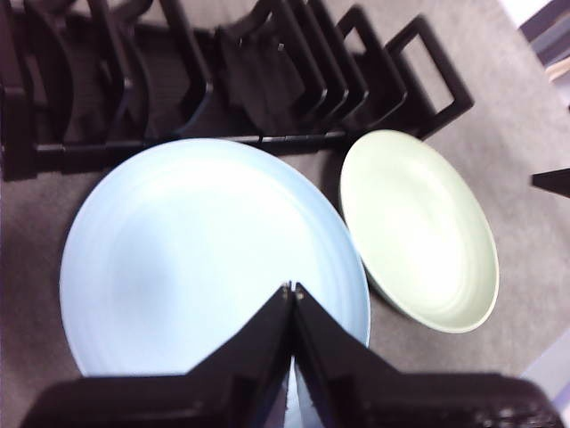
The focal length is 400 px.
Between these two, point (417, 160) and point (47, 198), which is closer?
point (47, 198)

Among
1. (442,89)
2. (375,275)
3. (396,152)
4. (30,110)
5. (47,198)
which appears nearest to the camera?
(30,110)

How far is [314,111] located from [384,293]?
0.157 meters

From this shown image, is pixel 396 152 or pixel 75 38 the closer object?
pixel 75 38

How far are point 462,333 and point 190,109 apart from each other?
309 millimetres

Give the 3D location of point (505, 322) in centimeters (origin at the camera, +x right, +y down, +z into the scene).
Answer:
(22.0, 11.1, 41.9)

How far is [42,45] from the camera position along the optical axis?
0.845 ft

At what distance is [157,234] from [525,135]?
0.621m

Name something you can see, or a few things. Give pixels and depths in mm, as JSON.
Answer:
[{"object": "rack", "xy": [232, 80], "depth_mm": 331}, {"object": "green plate", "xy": [419, 227], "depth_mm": 408}, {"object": "blue plate", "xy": [206, 259], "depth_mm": 273}]

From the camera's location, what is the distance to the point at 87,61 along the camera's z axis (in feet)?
0.898

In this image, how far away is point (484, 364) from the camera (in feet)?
1.234

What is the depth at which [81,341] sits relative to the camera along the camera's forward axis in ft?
0.706

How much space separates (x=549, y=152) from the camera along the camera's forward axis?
2.227 feet

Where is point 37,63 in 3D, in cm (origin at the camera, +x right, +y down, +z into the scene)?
(-15.9, -9.5, 25.4)

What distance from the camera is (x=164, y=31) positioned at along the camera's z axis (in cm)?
32.5

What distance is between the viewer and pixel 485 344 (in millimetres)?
388

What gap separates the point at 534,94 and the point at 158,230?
2.532 ft

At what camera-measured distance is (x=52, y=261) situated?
226mm
